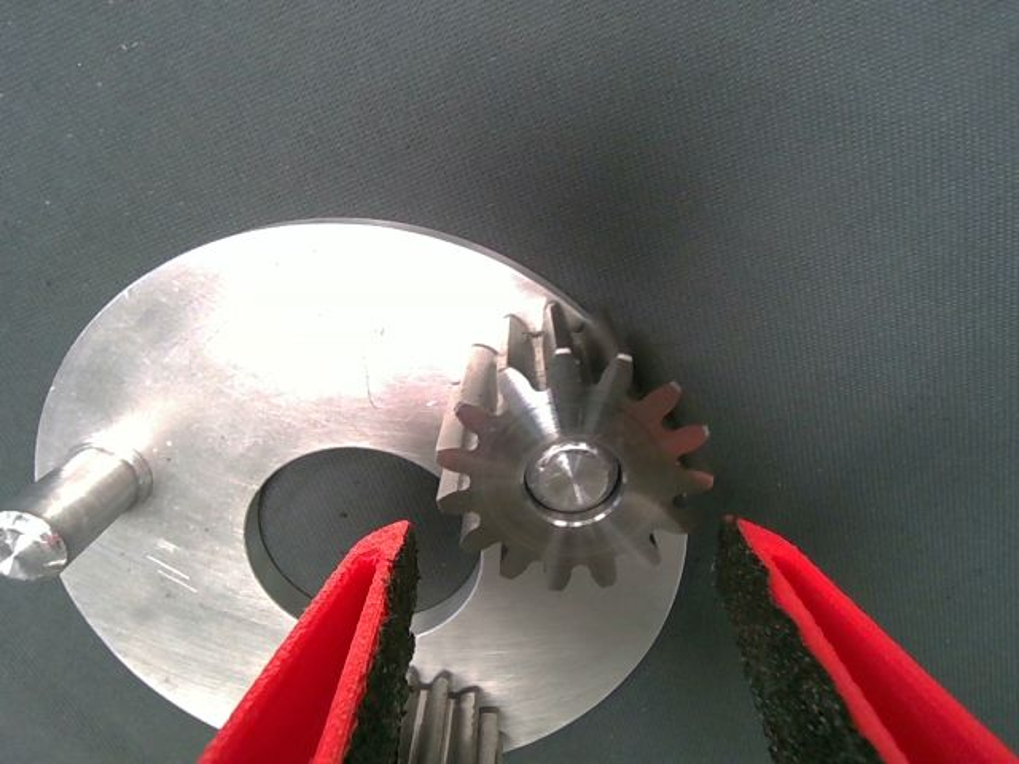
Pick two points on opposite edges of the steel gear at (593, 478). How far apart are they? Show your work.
True span ≈ 3.9 cm
Edges: (459, 387), (671, 531)
Span in pixels = √((671 − 459)² + (531 − 387)²) = 256 px
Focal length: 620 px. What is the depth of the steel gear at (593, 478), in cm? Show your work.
Depth = focal length × true span / span in pixels = 620 × 3.9 / 256 = 9.4 cm
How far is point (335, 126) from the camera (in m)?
0.106
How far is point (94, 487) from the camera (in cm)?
11.3
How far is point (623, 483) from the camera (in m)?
0.095
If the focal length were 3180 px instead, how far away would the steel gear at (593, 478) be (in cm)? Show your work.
Depth = focal length × true span / span in pixels = 3180 × 3.9 / 256 = 48.4 cm
